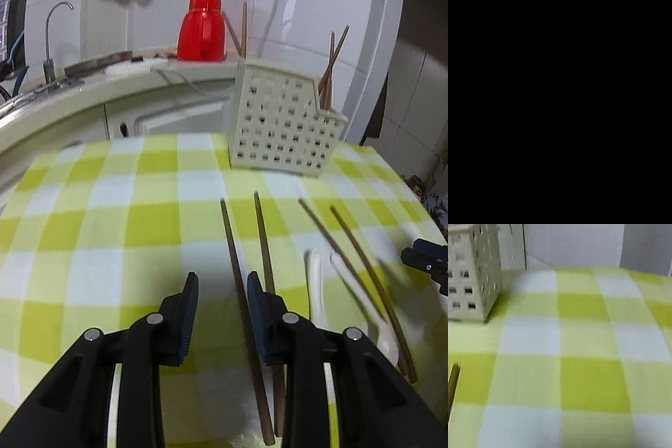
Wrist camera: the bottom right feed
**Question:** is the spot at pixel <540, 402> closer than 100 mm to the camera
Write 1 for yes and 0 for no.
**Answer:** 0

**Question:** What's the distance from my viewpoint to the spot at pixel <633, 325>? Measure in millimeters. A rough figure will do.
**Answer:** 277 mm

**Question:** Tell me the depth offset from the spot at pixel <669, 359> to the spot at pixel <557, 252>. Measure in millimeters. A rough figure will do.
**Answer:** 347 mm

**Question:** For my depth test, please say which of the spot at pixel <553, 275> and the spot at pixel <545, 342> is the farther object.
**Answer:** the spot at pixel <553, 275>

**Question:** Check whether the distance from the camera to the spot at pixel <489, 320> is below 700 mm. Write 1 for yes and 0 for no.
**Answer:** 1

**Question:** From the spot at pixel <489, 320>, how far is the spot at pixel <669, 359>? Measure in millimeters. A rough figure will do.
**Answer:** 188 mm

